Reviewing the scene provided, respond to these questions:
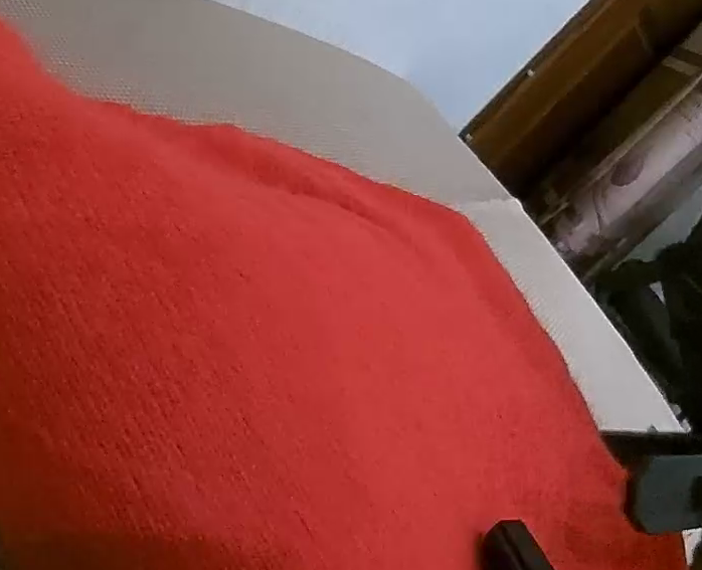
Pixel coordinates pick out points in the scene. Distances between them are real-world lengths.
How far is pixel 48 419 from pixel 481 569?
2.83 inches

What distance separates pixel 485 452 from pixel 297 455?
5.3 centimetres

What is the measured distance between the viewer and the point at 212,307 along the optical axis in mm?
86

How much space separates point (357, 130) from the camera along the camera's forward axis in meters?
0.408

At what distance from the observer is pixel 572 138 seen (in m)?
1.115

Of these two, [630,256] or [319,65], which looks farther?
[630,256]

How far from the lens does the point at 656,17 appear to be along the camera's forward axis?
0.912 metres

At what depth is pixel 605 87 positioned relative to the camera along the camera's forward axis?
1.024m

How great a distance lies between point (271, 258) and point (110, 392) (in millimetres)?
37

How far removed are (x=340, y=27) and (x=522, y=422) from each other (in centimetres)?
46.7

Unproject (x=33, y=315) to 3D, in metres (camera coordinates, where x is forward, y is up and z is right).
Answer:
(0.074, -0.003, -0.041)

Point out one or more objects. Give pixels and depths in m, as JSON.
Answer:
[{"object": "folded red knit garment", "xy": [253, 405], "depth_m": 0.080}]

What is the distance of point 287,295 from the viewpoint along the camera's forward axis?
9.7 centimetres

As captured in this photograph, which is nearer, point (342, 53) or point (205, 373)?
point (205, 373)

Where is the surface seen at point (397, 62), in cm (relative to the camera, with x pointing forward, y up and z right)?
(62.4, 23.3, 5.1)

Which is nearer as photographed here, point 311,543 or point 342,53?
point 311,543

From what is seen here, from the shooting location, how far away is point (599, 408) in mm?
374

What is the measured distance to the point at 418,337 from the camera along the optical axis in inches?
5.05
